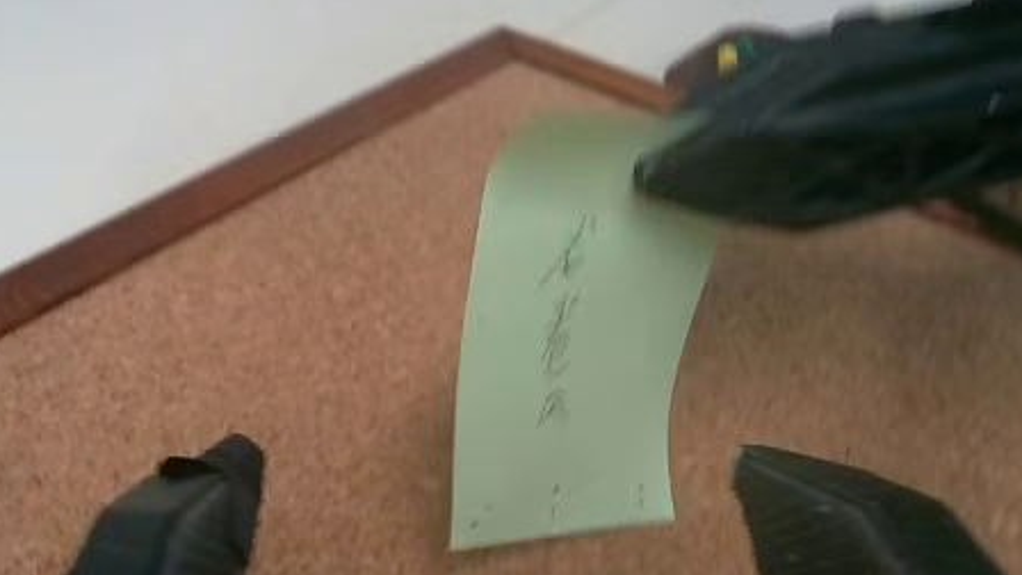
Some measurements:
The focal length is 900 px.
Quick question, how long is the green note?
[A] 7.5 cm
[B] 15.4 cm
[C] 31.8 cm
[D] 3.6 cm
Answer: [A] 7.5 cm
